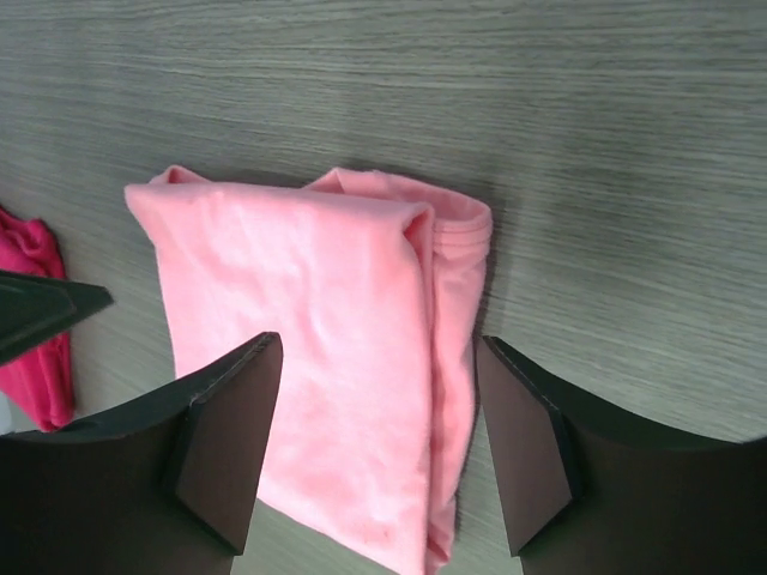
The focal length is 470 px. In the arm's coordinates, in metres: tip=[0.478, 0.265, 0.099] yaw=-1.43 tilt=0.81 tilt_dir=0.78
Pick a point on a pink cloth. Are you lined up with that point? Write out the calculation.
Pink cloth: pixel (357, 264)
Where the gripper would land if lowered vertically: (449, 302)
Offset right in the image: about -0.037 m
Offset up in the image: about 0.013 m
Image right, in the arm's axes = (cos(yaw), sin(yaw)) = (cos(-1.43), sin(-1.43)) = (0.140, -0.990)
Image up, in the arm's axes = (-sin(yaw), cos(yaw)) = (0.990, 0.140)
Move = offset right * image right + offset up * image up = -0.037 * (0.140, -0.990) + 0.013 * (0.990, 0.140) = (0.008, 0.038) m
Target = tip + move = (0.478, 0.265) + (0.008, 0.038) = (0.486, 0.303) m
Length of the move = sqrt(0.008^2 + 0.038^2) = 0.039 m
Lined up (within 0.02 m)? 0.039 >= 0.02, so no
